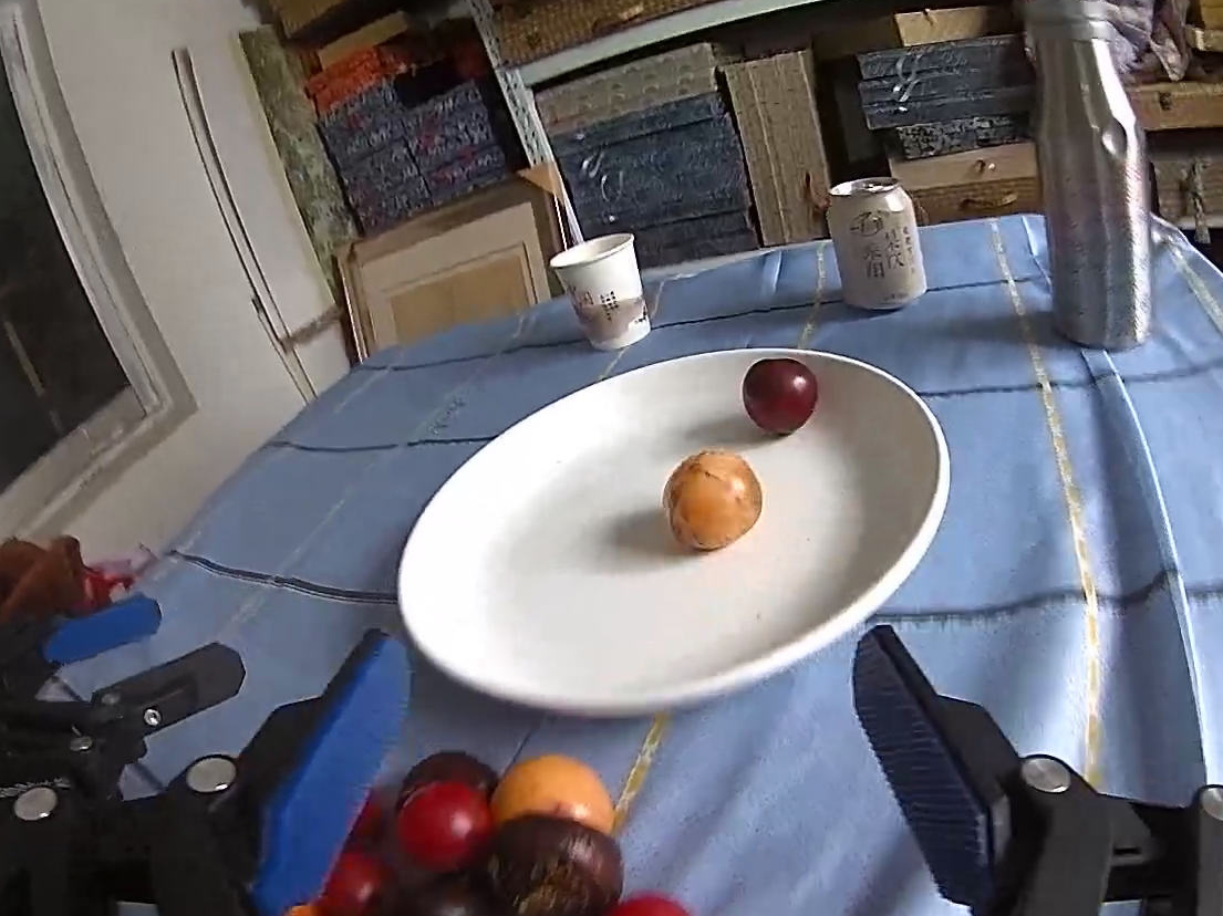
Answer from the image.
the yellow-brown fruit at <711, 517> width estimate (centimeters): 4.3
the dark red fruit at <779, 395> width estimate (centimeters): 3.9
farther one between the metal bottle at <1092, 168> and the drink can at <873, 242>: drink can
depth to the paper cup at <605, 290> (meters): 0.535
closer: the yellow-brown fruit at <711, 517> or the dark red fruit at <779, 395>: yellow-brown fruit
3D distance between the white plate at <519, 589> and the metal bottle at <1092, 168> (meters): 0.379
